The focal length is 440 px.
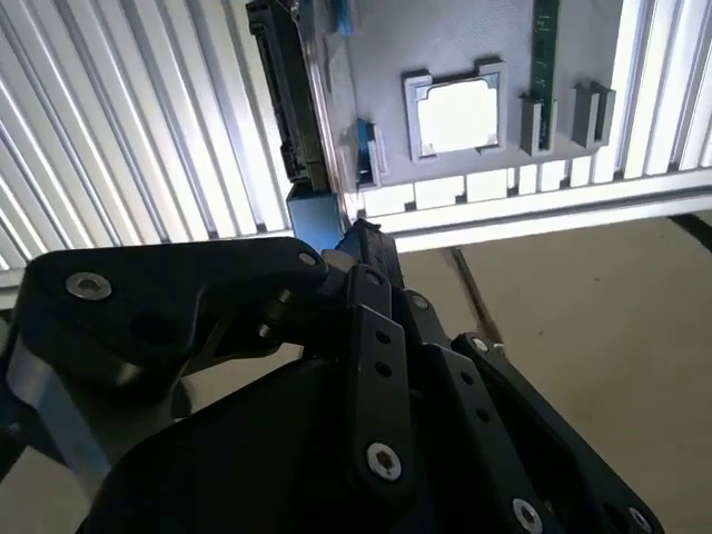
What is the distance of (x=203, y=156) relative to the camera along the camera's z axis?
32.4cm

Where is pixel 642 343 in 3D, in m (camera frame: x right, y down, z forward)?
(0.922, 0.250, 1.395)

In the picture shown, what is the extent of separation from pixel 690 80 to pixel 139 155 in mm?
387

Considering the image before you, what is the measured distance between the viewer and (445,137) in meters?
0.29

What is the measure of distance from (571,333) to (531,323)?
5.63 inches

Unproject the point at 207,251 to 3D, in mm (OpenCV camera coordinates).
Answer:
(-32, -3, 95)

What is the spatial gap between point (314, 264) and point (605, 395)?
174.2 cm

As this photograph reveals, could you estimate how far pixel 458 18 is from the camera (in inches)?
10.39

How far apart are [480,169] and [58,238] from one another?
34.4cm

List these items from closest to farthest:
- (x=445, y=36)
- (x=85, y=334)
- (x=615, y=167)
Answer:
(x=85, y=334)
(x=445, y=36)
(x=615, y=167)

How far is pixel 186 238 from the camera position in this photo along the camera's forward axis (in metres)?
0.36

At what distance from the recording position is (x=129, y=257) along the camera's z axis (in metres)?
0.08

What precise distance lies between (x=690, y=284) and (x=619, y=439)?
716 millimetres

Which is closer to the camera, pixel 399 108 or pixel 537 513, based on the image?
pixel 537 513

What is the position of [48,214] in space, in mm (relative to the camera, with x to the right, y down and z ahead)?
(-246, -41, 351)

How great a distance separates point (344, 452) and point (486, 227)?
1.022 feet

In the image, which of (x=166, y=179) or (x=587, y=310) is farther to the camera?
(x=587, y=310)

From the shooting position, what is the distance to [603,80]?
285 mm

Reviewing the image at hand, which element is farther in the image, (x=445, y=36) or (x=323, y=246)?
(x=445, y=36)

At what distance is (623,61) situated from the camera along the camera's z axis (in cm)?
28.4

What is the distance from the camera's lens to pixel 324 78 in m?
0.16

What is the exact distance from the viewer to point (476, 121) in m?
0.29

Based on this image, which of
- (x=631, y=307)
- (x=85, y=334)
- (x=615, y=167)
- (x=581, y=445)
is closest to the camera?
(x=85, y=334)
